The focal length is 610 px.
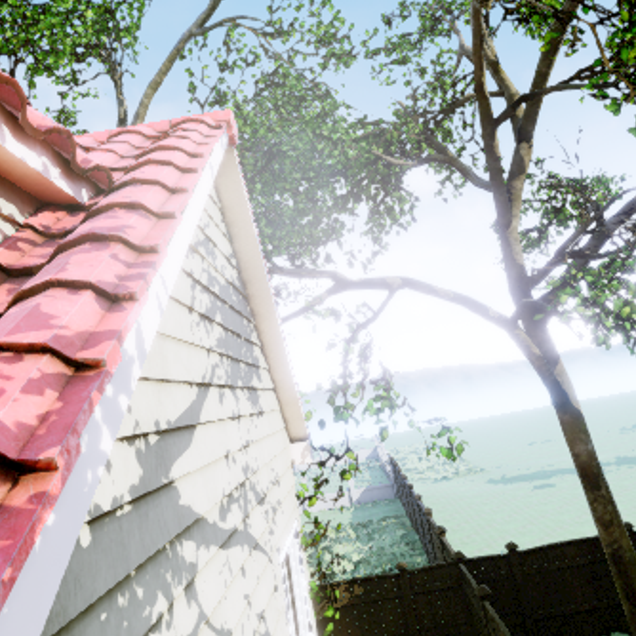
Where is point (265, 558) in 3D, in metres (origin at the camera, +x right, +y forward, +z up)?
(-0.46, 5.73, -2.02)

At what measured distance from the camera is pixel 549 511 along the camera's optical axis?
31572 mm

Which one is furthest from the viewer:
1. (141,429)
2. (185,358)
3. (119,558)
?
(185,358)

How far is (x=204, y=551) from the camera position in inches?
147

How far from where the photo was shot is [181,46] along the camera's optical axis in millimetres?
19666

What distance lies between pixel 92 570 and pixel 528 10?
51.2 ft

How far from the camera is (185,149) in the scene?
396 centimetres

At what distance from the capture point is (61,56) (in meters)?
15.4

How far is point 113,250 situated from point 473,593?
49.7 ft

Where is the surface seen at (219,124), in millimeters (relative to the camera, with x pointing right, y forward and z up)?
(-851, 5044, 1686)

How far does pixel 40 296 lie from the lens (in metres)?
2.11

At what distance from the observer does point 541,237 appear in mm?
16907

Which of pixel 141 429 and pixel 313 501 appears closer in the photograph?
pixel 141 429

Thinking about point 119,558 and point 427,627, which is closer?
point 119,558

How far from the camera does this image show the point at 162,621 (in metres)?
2.93

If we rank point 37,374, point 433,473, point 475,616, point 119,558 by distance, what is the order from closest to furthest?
point 37,374 < point 119,558 < point 475,616 < point 433,473

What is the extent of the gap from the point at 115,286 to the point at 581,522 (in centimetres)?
3019

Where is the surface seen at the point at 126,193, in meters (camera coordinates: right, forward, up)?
(-0.98, 3.05, 0.66)

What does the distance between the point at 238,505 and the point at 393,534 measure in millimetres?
29052

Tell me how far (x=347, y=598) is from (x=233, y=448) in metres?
13.7

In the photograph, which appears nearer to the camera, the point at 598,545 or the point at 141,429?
the point at 141,429

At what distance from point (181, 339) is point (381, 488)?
41217mm

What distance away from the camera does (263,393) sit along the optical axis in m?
7.25
